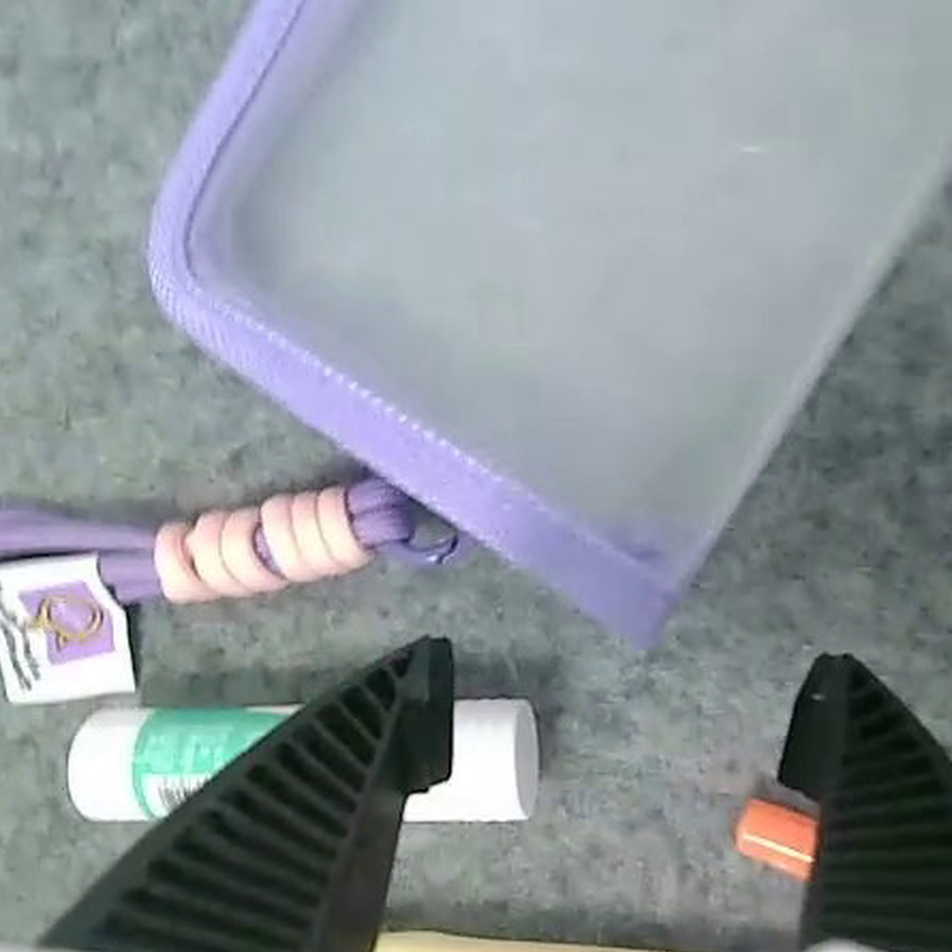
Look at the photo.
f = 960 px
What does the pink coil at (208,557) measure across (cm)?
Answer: I'd estimate 1.7 centimetres.
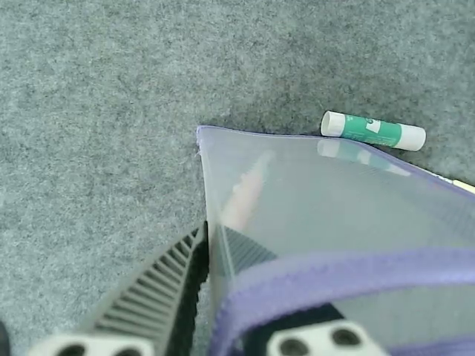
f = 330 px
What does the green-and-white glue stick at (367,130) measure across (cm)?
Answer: I'd estimate 1.9 centimetres.
